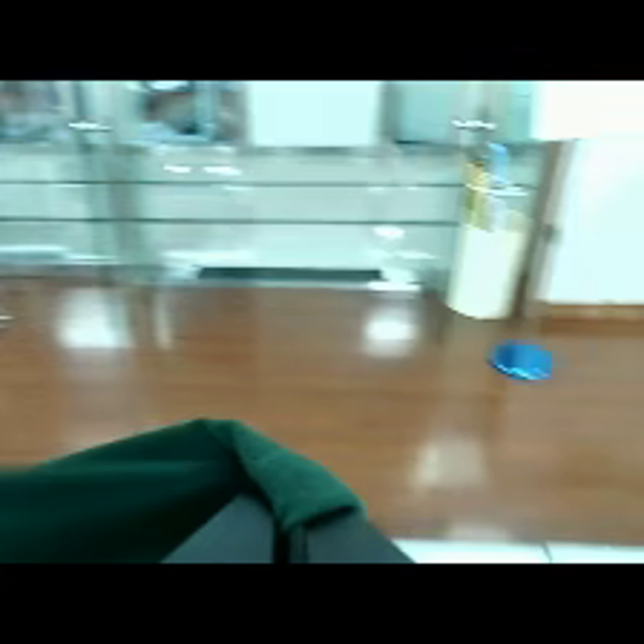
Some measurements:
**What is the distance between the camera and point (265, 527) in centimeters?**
It's roughly 15.2 centimetres from the lens.

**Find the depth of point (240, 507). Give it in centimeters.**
Roughly 15.9 centimetres from the viewpoint.

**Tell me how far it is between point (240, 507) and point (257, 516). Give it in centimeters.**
About 0.5 centimetres.

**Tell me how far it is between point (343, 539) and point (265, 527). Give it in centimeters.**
Estimated: 2.0 centimetres.

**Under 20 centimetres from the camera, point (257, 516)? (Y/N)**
Y

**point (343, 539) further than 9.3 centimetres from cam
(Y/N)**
Y

